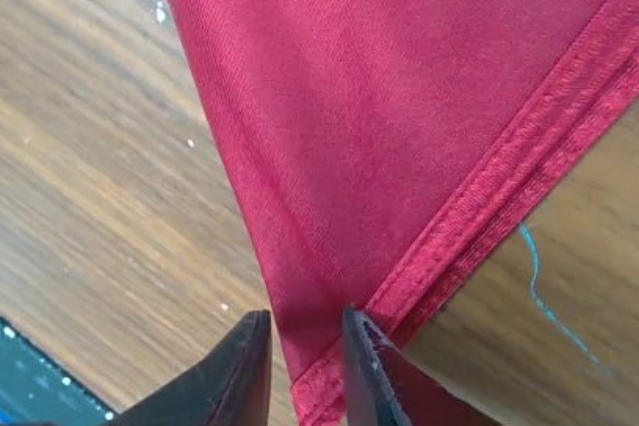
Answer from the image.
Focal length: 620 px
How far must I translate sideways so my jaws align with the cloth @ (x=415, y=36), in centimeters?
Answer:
right by 2
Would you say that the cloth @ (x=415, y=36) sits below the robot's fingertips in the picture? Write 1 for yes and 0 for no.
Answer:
0
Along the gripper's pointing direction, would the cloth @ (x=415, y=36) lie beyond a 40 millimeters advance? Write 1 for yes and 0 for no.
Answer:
0
